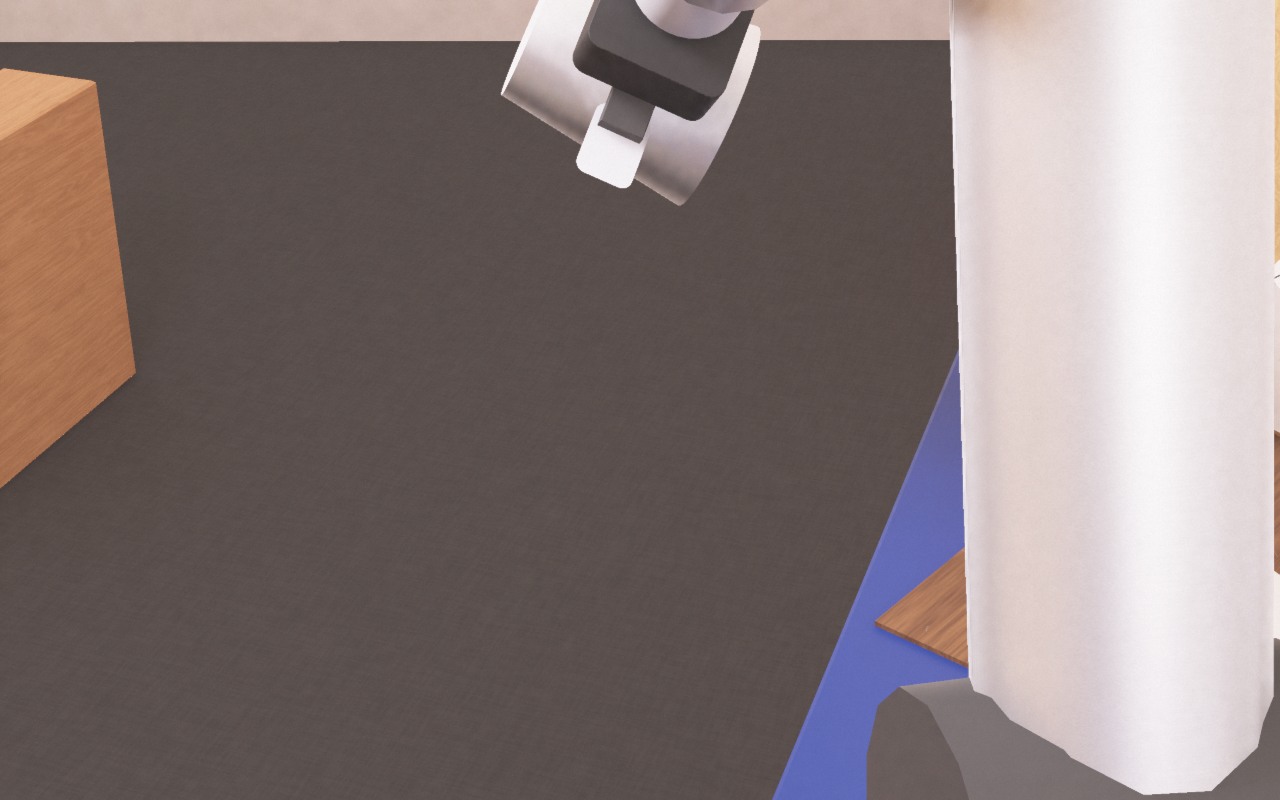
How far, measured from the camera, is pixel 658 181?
2.775 feet

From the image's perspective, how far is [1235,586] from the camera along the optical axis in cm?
37.3

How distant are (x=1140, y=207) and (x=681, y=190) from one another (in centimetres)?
49.9

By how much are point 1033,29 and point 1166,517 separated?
0.10 meters

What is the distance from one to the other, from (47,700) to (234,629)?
231 mm

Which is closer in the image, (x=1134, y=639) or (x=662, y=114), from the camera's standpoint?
(x=1134, y=639)

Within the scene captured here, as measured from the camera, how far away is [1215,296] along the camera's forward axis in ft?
1.18

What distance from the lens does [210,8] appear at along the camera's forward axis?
13.360 ft

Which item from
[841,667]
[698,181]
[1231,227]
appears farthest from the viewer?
[698,181]

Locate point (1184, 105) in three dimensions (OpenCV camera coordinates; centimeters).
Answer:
(9.9, -5.3, 35.1)

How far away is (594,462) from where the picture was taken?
2645 millimetres

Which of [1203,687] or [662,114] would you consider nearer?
[1203,687]

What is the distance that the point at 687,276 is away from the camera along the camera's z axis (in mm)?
3148

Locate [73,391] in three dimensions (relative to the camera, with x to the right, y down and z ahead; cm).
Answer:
(-79.0, -1.2, 269.5)

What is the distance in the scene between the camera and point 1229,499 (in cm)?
36.9

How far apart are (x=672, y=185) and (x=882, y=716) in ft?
1.49

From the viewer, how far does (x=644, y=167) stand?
0.84 metres

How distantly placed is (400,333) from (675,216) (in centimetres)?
61.6

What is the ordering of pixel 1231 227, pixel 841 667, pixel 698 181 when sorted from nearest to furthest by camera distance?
pixel 1231 227
pixel 841 667
pixel 698 181

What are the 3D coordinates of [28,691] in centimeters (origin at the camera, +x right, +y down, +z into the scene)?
(-69.7, 33.2, 220.3)

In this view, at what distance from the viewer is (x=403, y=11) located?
408.9 centimetres

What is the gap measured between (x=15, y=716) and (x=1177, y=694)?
6.515 ft
